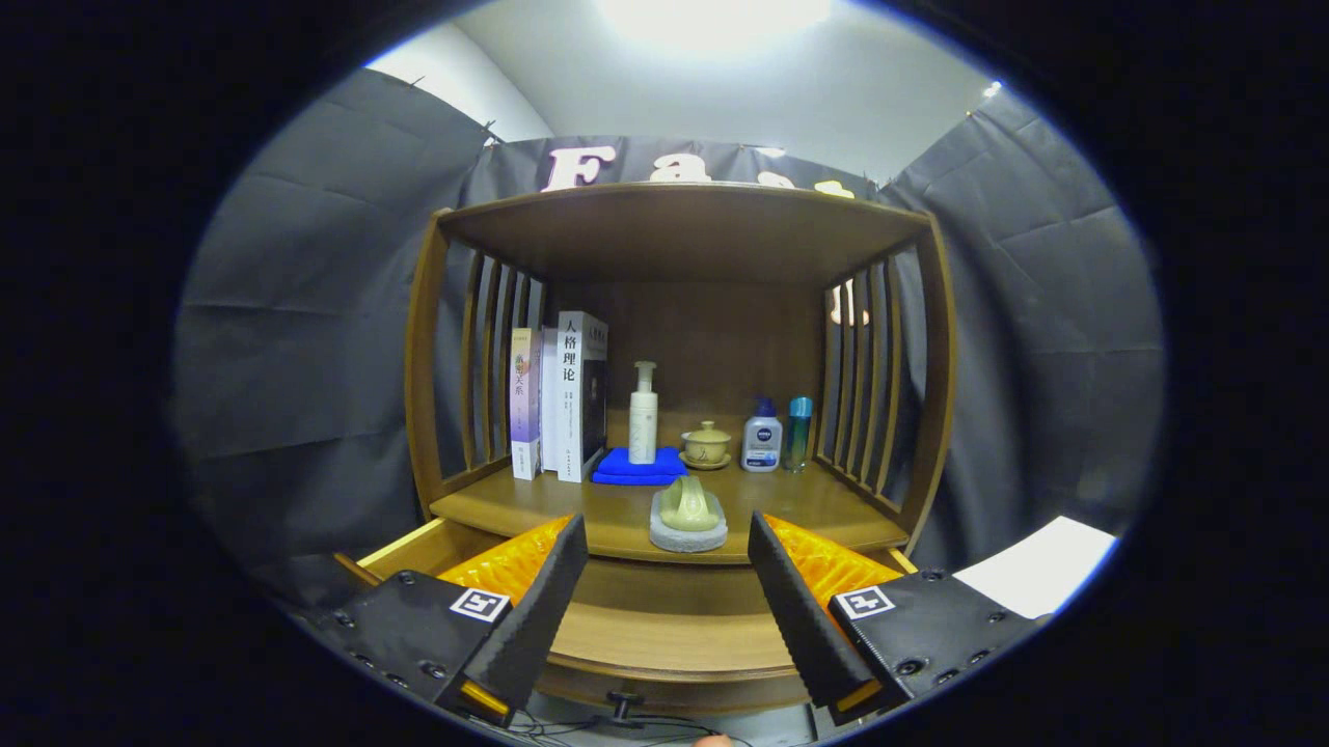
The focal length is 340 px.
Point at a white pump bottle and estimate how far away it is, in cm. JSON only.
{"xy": [644, 406], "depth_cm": 51.7}
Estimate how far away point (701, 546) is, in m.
0.274
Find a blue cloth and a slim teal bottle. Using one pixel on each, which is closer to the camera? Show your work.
Blue cloth: pixel (616, 473), depth ≈ 45.8 cm
Slim teal bottle: pixel (801, 406), depth ≈ 51.0 cm
Compare the depths: 45.8 < 51.0
Answer: blue cloth
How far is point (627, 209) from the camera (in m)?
0.308
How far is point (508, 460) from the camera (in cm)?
48.2
